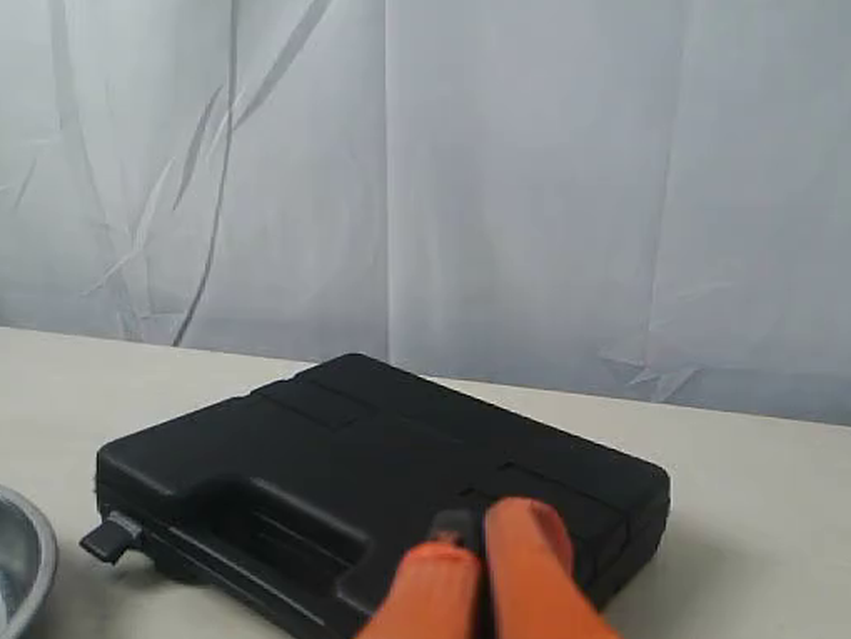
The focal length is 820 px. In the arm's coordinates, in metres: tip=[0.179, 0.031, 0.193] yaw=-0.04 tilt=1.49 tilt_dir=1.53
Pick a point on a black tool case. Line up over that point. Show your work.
Black tool case: pixel (376, 486)
Going straight down, the gripper lands: below the image
Gap right in the image ≈ -0.049 m
Gap up in the image ≈ 0.264 m
Image right, in the arm's axes = (cos(yaw), sin(yaw)) = (cos(-0.04), sin(-0.04)) = (0.999, -0.040)
Image up, in the arm's axes = (-sin(yaw), cos(yaw)) = (0.040, 0.999)
Move = gap right × image right + gap up × image up = -0.049 × (0.999, -0.040) + 0.264 × (0.040, 0.999) = (-0.038, 0.266) m
Target = tip + move = (0.179, 0.031) + (-0.038, 0.266) = (0.141, 0.297) m
Length of the move = √((-0.038)² + 0.266²) = 0.269 m
Lined up before the move (within 0.02 m)? 0.269 ≥ 0.02, so no
